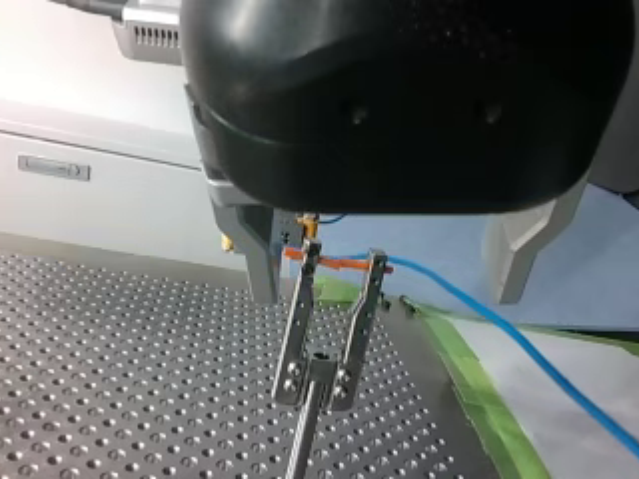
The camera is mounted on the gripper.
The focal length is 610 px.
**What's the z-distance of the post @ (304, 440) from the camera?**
about 9.2 inches

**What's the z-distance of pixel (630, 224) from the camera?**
about 41.0 inches

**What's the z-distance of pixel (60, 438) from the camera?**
about 13.7 inches

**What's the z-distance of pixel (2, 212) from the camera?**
about 43.1 inches

